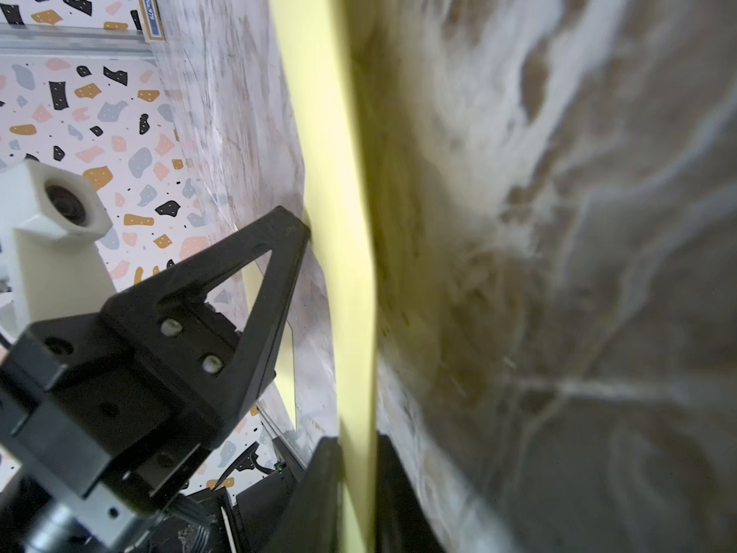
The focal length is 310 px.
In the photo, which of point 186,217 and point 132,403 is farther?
point 186,217

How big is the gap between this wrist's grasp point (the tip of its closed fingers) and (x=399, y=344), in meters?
0.03

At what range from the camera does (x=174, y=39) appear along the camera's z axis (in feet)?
1.05

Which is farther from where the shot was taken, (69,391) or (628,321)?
(69,391)

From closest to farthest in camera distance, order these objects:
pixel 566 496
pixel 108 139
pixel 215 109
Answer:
pixel 566 496
pixel 215 109
pixel 108 139

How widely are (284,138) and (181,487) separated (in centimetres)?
13.0

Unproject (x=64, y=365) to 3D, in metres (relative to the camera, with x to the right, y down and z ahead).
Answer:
(-0.092, 0.025, 0.089)

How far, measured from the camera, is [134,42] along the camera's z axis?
1.961 ft

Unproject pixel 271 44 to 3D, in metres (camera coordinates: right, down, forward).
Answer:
(-0.039, -0.086, 0.120)

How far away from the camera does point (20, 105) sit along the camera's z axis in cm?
52.3

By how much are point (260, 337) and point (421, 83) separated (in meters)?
0.10

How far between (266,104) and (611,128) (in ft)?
0.46

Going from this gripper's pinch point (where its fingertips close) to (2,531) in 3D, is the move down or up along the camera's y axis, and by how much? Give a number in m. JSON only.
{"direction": "down", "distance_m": 0.043}

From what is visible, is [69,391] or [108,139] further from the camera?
[108,139]

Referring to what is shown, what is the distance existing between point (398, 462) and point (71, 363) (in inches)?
4.00

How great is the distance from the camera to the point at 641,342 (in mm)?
45

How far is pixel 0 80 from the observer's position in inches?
20.20

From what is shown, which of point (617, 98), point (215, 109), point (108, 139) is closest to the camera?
point (617, 98)

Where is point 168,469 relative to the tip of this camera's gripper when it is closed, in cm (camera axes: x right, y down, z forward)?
(-6.3, 0.9, 0.4)

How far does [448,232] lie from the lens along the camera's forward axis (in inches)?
2.75

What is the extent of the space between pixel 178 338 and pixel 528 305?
0.12m

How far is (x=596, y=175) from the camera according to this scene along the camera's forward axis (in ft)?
0.14

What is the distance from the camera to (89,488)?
87 millimetres

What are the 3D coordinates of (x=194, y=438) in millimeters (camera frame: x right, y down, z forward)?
(-66, 57, 114)

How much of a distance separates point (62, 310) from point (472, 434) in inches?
6.30

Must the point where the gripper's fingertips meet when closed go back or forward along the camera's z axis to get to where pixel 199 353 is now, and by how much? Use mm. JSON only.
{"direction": "forward", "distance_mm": 24}

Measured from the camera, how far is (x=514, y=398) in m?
0.07
